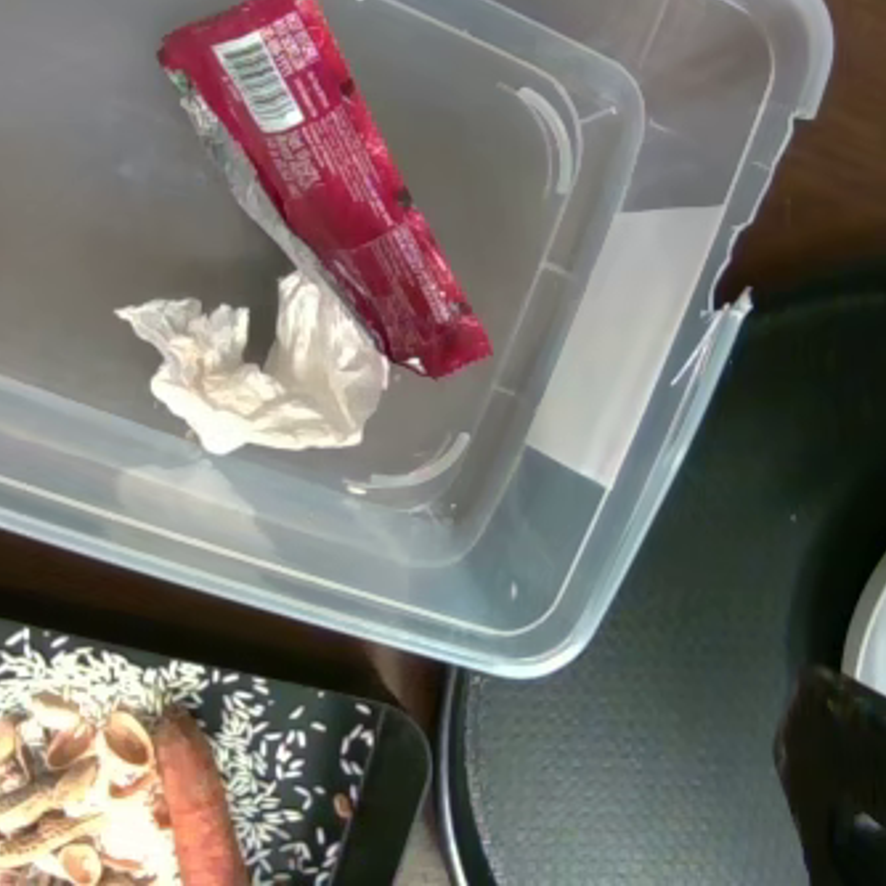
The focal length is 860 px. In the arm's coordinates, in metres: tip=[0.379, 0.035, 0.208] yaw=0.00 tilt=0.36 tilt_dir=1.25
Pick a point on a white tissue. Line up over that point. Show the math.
White tissue: pixel (293, 407)
Going straight down, the gripper lands at: (297, 449)
Gap right in the picture ≈ -0.001 m
Gap up in the picture ≈ 0.013 m
Picture right, in the arm's axes = (cos(yaw), sin(yaw)) = (cos(0.00), sin(0.00)) = (1.000, 0.000)
Picture up, in the arm's axes = (-sin(yaw), cos(yaw)) = (0.000, 1.000)
Move = gap right × picture right + gap up × picture up = -0.001 × (1.000, 0.000) + 0.013 × (0.000, 1.000) = (-0.001, 0.013) m
New position = tip + move = (0.379, 0.035) + (-0.001, 0.013) = (0.378, 0.048) m
Length of the move = √((-0.001)² + 0.013²) = 0.013 m
Lined up already (within 0.02 m)? 0.013 < 0.02, so yes
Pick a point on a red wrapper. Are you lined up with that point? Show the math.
Red wrapper: pixel (255, 64)
Going straight down, the gripper lands at: (297, 449)
Gap right in the picture ≈ -0.013 m
Gap up in the picture ≈ 0.120 m
Picture right, in the arm's axes = (cos(yaw), sin(yaw)) = (cos(0.00), sin(0.00)) = (1.000, 0.000)
Picture up, in the arm's axes = (-sin(yaw), cos(yaw)) = (0.000, 1.000)
Move = gap right × picture right + gap up × picture up = -0.013 × (1.000, 0.000) + 0.120 × (0.000, 1.000) = (-0.013, 0.120) m
New position = tip + move = (0.379, 0.035) + (-0.013, 0.120) = (0.366, 0.155) m
Length of the move = √((-0.013)² + 0.120²) = 0.121 m
Lined up (within 0.02 m)? 0.121 ≥ 0.02, so no
